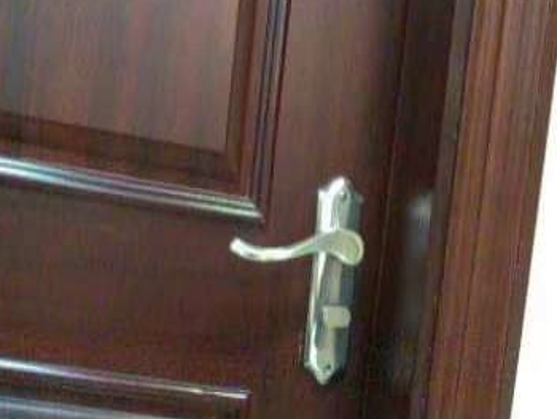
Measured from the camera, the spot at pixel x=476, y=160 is 41 centimetres away.
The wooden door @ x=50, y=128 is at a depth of 46 centimetres.
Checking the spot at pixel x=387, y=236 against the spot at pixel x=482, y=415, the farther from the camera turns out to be the spot at pixel x=387, y=236.
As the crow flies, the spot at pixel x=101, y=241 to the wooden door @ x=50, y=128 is 9 centimetres.
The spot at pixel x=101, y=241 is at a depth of 47 centimetres.
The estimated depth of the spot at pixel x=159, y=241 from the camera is 48 centimetres.
